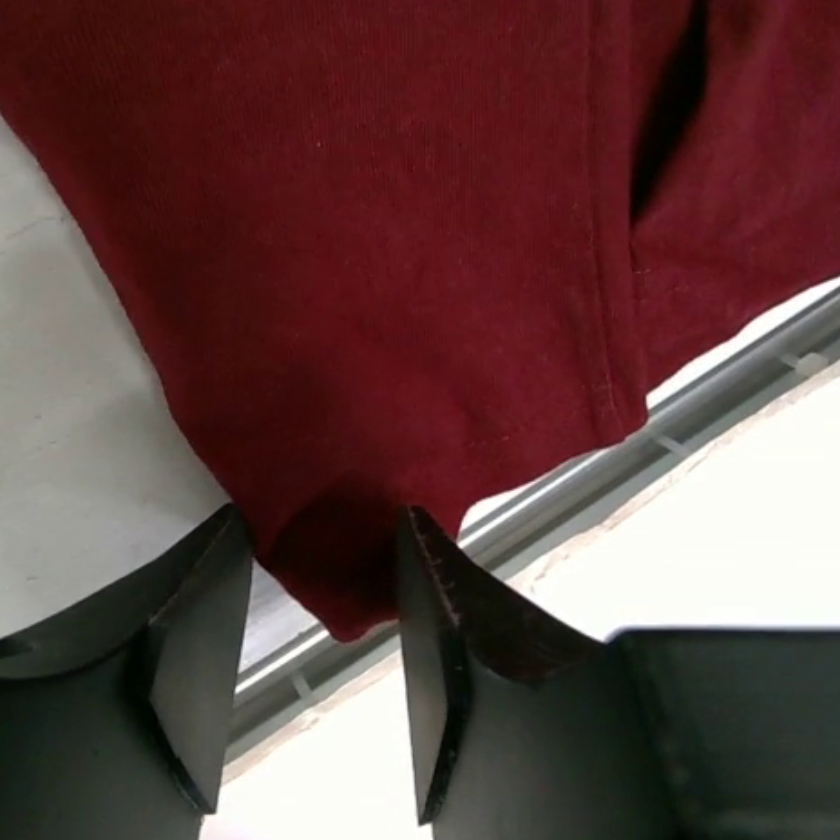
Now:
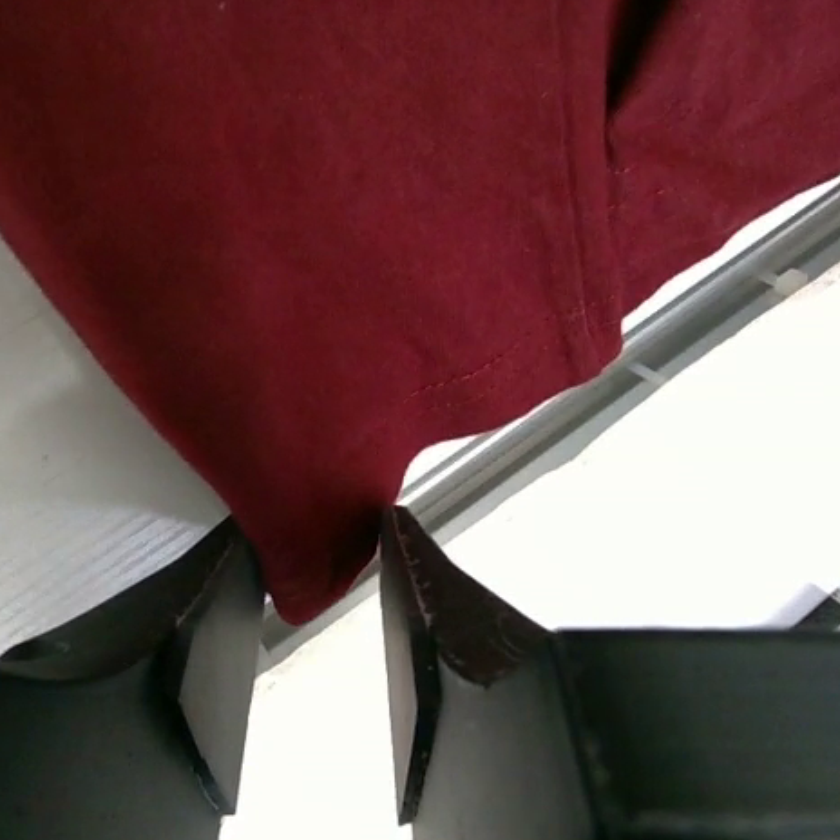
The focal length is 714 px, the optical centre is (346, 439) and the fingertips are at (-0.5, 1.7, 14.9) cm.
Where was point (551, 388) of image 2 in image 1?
[579, 448]
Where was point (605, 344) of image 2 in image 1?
[630, 415]
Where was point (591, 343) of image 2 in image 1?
[616, 412]
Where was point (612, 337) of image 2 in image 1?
[637, 409]
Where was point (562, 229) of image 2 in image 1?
[590, 314]
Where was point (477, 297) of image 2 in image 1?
[515, 369]
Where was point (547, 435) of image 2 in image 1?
[578, 500]
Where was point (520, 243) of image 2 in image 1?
[553, 325]
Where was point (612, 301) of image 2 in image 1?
[637, 378]
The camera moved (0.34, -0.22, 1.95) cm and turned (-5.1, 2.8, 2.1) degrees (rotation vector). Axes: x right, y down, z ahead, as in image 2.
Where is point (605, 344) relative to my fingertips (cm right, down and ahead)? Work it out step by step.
Same point in image 1: (630, 415)
Lens distortion: small
With the camera's turn undone = (630, 415) rotated by (5.1, -2.8, -2.1) degrees = (590, 342)
Shift in x = 590 − 605 = -15 px
Pixels from centre = 590 − 346 = 244 px
Depth = (focal length × move right − pixels from centre × move ahead) ÷ shift = (714 × 0.34 − 244 × 1.95) ÷ (-15) = (242.76 − 475.8) ÷ (-15) = -233.04 ÷ (-15) = 15.5 cm
Right of the camera = (x − centre x) × depth ÷ focal length = (605 − 346) × 15.5 ÷ 714 = 5.6 cm
Down from the camera = (y − centre y) × depth ÷ focal length = (344 − 439) × 15.5 ÷ 714 = -2.1 cm
From the fingertips = (right, down, depth) − fingertips = (5.6, -2.1, 15.5) − (-0.5, 1.7, 14.9) = (6.1, -3.8, 0.6) cm
Between the fingers? no
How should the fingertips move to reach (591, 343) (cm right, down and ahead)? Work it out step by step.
Same point in image 1: (616, 412)
Lens distortion: small, but the point shifts too little to triangulate reliably
Depth ≈ 15.7 cm
Right of the camera = (x − centre x) × depth ÷ focal length = (591 − 346) × 15.7 ÷ 714 = 5.4 cm
Down from the camera = (y − centre y) × depth ÷ focal length = (343 − 439) × 15.7 ÷ 714 = -2.1 cm
From the fingertips = (right, down, depth) − fingertips = (5.4, -2.1, 15.7) − (-0.5, 1.7, 14.9) = (5.9, -3.8, 0.8) cm
Between the fingers? no
